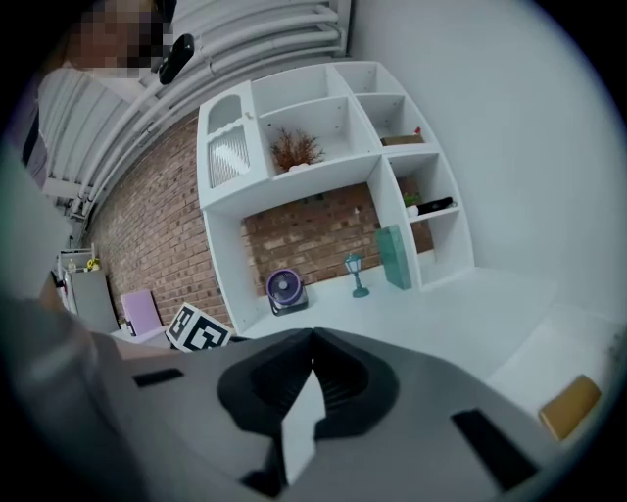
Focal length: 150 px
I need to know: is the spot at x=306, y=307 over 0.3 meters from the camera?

Yes.

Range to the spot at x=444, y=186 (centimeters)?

About 46.5 centimeters from the camera.

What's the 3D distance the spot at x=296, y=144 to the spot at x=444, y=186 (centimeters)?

About 65.0 centimeters.

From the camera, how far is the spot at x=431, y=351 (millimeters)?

The spot at x=431, y=351 sits about 203 millimeters away.

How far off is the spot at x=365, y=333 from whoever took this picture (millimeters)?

Roughly 337 millimeters from the viewpoint.

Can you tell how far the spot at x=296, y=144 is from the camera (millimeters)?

546 millimeters or so.

